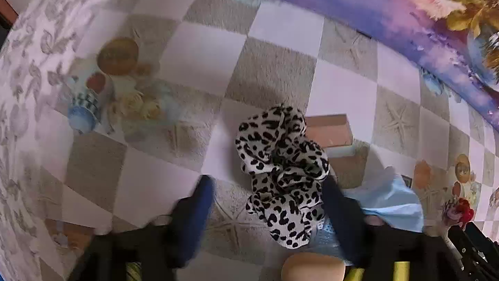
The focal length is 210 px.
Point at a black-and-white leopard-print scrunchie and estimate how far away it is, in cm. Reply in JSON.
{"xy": [284, 174], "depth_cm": 12.7}
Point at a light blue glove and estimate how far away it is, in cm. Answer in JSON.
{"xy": [391, 198], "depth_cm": 12.6}
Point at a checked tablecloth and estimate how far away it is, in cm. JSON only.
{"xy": [184, 53], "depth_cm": 16.7}
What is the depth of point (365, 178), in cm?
16.9
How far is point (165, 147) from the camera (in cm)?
15.2
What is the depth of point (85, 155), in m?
0.138
